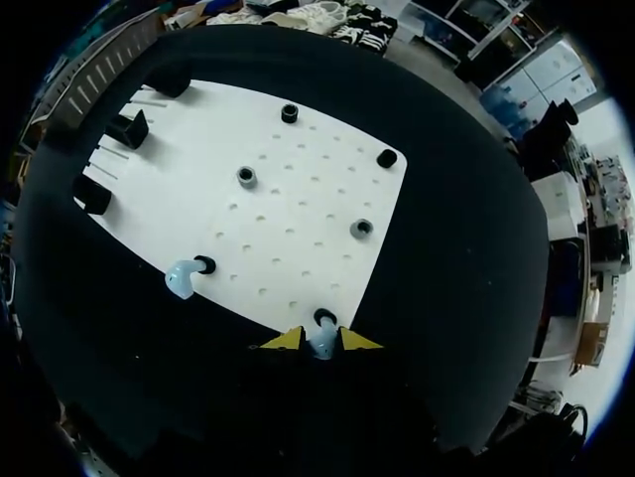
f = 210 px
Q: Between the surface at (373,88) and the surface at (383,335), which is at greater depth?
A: The surface at (373,88) is the more distant one.
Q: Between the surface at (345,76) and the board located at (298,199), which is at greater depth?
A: The surface at (345,76) is the more distant one.
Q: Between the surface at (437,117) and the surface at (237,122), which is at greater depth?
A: The surface at (437,117) is the more distant one.
